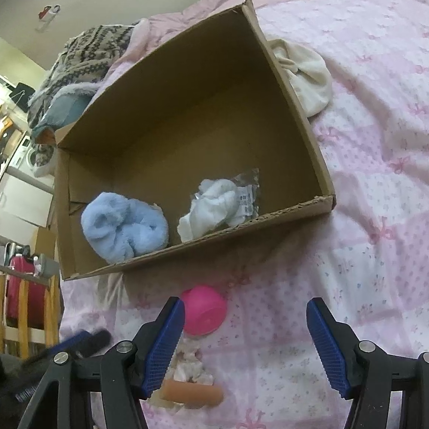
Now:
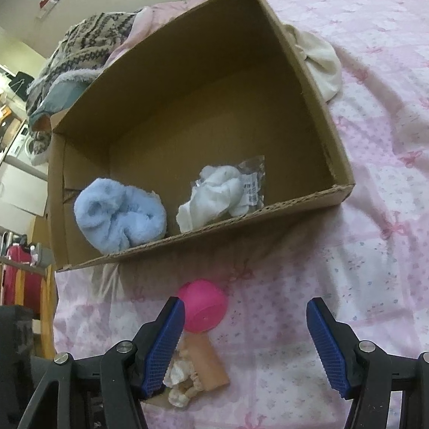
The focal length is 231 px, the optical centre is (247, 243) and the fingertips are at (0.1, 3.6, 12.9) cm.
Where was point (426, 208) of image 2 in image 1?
[412, 212]
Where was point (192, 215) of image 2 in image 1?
[192, 225]
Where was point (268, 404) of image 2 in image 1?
[267, 400]
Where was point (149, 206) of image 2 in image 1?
[152, 218]
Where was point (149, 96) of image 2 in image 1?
[149, 112]
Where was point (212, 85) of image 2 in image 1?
[209, 101]
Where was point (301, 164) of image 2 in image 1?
[293, 176]
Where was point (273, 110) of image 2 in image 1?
[266, 124]
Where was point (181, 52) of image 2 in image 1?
[178, 70]
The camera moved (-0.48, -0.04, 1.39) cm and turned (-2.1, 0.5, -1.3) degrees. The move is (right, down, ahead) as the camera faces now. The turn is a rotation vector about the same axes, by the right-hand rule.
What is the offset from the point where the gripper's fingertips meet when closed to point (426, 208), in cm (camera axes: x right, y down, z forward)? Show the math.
In image 1: (412, 212)
Lens distortion: too large to triangulate
Estimated depth ≈ 13.9 cm
Right of the camera ≈ 14.0 cm
Down from the camera ≈ -2.7 cm
From the fingertips = (right, down, depth) − fingertips = (14.0, -2.7, 13.9) − (0.1, 3.6, 12.9) = (13.9, -6.3, 1.0) cm
Is that point where the fingertips would close? no
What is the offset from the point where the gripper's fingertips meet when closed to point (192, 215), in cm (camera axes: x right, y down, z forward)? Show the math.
In image 1: (192, 225)
Lens distortion: small
With the camera's turn undone = (192, 225) rotated by (2.1, -0.5, 1.3) degrees = (190, 215)
Shift in x = 190 − 192 = -2 px, too small to triangulate
Estimated depth ≈ 16.1 cm
Right of the camera = (x − centre x) × depth ÷ focal length = (192 − 247) × 16.1 ÷ 231 = -3.8 cm
Down from the camera = (y − centre y) × depth ÷ focal length = (215 − 243) × 16.1 ÷ 231 = -2.0 cm
From the fingertips = (right, down, depth) − fingertips = (-3.8, -2.0, 16.1) − (0.1, 3.6, 12.9) = (-3.9, -5.6, 3.2) cm
Is that point where the fingertips would close? no
